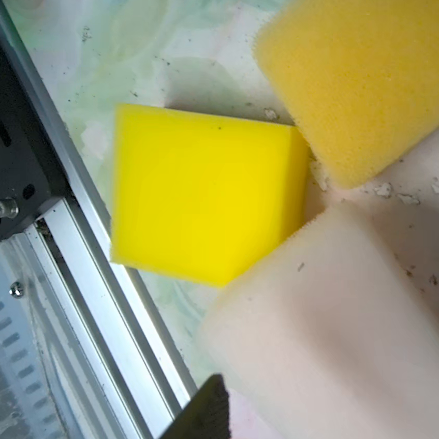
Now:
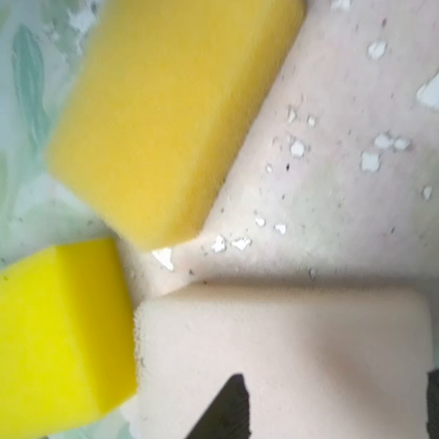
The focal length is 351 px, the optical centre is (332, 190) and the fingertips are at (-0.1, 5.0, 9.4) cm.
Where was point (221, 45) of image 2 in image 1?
out of view
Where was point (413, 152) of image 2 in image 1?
out of view
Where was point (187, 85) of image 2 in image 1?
out of view
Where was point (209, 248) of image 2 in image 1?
[372, 188]
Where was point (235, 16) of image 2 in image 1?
out of view
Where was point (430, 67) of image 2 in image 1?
out of view
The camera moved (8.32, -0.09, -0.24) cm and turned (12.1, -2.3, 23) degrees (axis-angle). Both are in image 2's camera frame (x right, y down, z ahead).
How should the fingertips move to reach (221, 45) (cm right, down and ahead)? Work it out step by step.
Match in image 1: out of view, so can't triangulate
Estimated depth: about 12.3 cm
Right of the camera: about -3.9 cm
Down from the camera: about -4.8 cm
From the fingertips = (right, down, depth) - fingertips = (-3.9, -4.8, 12.3) - (-0.1, 5.0, 9.4) = (-3.8, -9.8, 2.9) cm
Between the fingers? no
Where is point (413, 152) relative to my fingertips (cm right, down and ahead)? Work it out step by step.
Match in image 1: out of view, so can't triangulate
Estimated depth: about 13.1 cm
Right of the camera = (x - centre x) * depth / focal length = (413 - 332) * 13.1 / 351 = 3.0 cm
Down from the camera = (y - centre y) * depth / focal length = (152 - 190) * 13.1 / 351 = -1.4 cm
From the fingertips = (right, down, depth) - fingertips = (3.0, -1.4, 13.1) - (-0.1, 5.0, 9.4) = (3.1, -6.4, 3.7) cm
Between the fingers? no
